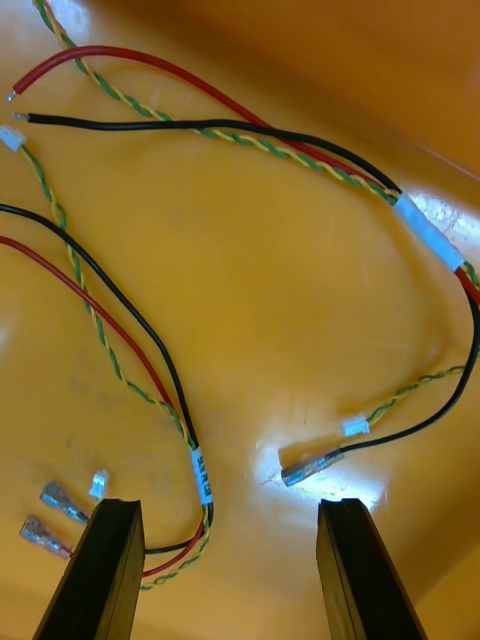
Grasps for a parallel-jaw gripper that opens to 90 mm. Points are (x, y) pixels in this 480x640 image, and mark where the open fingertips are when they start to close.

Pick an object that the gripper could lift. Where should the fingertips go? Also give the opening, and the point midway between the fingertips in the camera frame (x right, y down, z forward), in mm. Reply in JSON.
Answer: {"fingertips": [[287, 445], [315, 485]], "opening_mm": 22, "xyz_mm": [25, 53, 142]}

